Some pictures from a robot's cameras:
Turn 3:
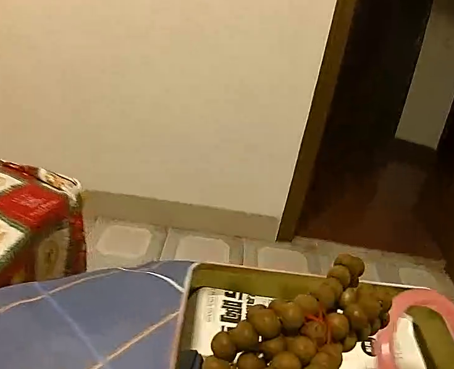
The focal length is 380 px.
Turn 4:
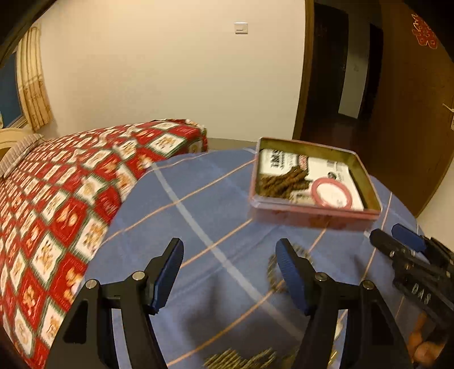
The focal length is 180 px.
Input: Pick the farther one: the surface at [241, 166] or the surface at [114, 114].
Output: Looks like the surface at [114, 114].
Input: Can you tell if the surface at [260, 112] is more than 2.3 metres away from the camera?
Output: Nope.
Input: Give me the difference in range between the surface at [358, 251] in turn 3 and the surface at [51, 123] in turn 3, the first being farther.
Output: Close to 0.21 metres.
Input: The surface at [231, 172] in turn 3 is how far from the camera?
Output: Somewhere near 1.38 metres.
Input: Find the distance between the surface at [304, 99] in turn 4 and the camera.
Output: It's roughly 1.06 metres from the lens.
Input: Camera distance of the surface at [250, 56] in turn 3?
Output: 1.19 metres.
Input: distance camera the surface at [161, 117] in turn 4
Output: 1.35 metres, roughly.
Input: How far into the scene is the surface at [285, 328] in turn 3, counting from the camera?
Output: Somewhere near 0.10 metres.
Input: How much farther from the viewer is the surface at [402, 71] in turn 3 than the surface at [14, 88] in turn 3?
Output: Just about 1.43 metres.
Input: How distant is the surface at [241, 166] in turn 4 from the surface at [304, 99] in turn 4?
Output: Approximately 1.13 metres.
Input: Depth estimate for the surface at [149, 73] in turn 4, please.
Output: About 1.06 metres from the camera.
